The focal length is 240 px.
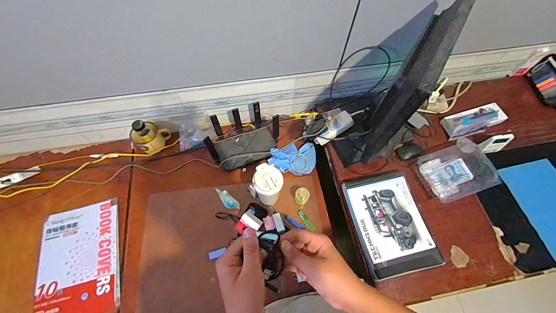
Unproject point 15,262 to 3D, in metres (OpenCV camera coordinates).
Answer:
(-0.858, 0.348, 0.786)

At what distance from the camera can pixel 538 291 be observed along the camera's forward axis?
4.537 feet

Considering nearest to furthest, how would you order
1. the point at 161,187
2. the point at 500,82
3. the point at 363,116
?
the point at 363,116 → the point at 161,187 → the point at 500,82

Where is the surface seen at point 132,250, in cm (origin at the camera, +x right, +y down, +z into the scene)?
(-46.8, 30.2, 77.2)

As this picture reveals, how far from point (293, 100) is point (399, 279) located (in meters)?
0.669

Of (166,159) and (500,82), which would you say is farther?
(500,82)

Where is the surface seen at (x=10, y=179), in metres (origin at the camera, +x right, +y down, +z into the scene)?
(-0.872, 0.076, 0.783)

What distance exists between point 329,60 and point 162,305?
0.918 m

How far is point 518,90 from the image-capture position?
0.980m

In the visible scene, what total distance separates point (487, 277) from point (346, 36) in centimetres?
80.1

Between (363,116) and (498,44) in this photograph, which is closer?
(363,116)

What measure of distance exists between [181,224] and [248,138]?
384 mm

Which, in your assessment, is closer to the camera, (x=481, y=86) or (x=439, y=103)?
(x=439, y=103)

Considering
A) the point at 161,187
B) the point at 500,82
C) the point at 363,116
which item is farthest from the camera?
the point at 500,82

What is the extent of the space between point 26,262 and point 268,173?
33.89 inches

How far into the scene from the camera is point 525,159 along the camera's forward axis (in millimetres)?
930

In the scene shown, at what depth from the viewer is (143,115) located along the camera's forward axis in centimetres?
87.7

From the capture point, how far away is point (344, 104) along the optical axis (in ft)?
2.868

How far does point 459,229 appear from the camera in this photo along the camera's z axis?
0.733 m

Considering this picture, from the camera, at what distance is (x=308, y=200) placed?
0.846 m

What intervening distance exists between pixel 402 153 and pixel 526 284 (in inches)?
54.63

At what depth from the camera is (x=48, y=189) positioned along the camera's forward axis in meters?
0.818

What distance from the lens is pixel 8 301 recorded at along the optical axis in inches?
28.48
